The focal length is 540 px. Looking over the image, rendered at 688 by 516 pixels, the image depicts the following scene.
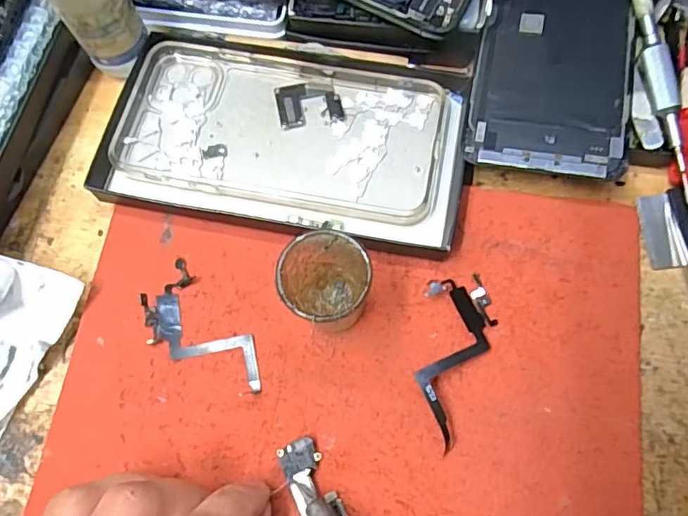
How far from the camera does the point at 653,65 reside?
25.5 cm

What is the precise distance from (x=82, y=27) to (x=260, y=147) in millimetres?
100

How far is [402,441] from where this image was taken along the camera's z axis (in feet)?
0.767

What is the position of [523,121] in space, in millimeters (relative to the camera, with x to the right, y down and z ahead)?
(85, -65, 257)

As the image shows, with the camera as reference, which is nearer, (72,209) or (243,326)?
(243,326)

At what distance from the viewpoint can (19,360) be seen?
0.251 meters

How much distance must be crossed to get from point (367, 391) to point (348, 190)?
0.097 metres

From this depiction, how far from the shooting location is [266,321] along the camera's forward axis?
9.94 inches

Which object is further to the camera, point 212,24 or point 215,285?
point 212,24

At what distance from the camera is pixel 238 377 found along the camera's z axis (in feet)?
0.805

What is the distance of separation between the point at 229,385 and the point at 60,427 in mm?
78

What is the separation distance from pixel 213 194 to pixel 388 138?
93 millimetres

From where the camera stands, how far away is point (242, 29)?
294 mm

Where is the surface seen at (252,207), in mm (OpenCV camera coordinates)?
(-45, -25, 265)

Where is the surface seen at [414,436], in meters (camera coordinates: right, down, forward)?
(0.031, 0.078, 0.234)

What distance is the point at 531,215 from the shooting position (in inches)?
10.29

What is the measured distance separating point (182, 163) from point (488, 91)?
156 millimetres

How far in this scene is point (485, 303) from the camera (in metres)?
0.250

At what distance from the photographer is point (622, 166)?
0.798 ft

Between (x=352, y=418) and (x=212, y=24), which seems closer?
(x=352, y=418)

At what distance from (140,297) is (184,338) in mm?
29
